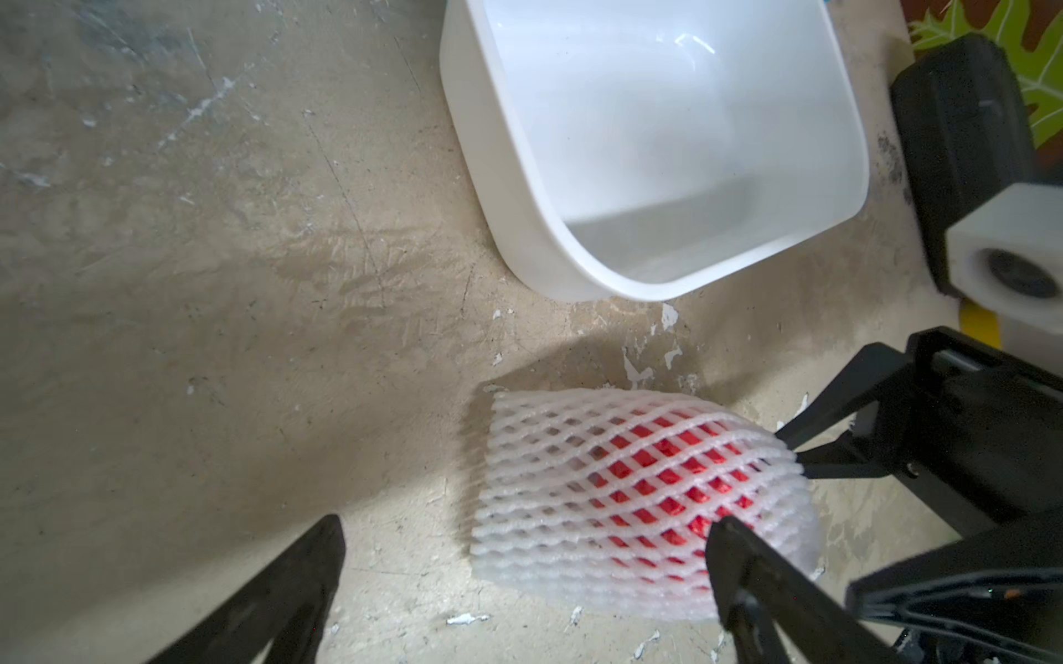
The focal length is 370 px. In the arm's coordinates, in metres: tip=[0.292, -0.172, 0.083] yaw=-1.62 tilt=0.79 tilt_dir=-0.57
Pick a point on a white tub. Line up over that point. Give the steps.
White tub: at (659, 128)
Going straight down, the gripper lands at: (454, 485)
Error right in the image ≈ 0.124 m
Error up in the image ≈ 0.194 m
Image right, in the arm's axes = (cos(yaw), sin(yaw)) = (cos(-1.62), sin(-1.62)) = (-0.049, -0.999)
Image up, in the arm's axes = (-sin(yaw), cos(yaw)) = (0.999, -0.049)
Move = error right * image right + error up * image up = 0.124 * (-0.049, -0.999) + 0.194 * (0.999, -0.049) = (0.188, -0.133) m
Goal = tip + move = (0.292, -0.172) + (0.188, -0.133) = (0.480, -0.305) m
Length of the move = sqrt(0.188^2 + (-0.133)^2) = 0.230 m
Lined up before the move (within 0.02 m)? 0.230 >= 0.02, so no
